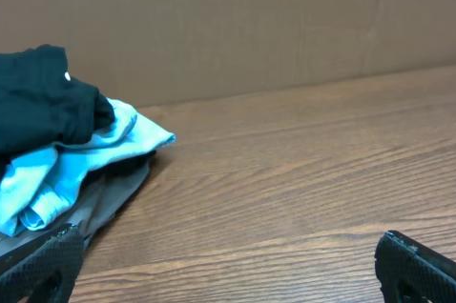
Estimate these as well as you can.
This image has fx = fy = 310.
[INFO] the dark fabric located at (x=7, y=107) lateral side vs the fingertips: left
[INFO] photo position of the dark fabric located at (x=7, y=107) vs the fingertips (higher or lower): higher
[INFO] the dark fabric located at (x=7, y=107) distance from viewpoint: 27.3 centimeters
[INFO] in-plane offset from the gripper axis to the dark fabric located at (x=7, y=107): left: 20.1 centimeters / down: 2.8 centimeters
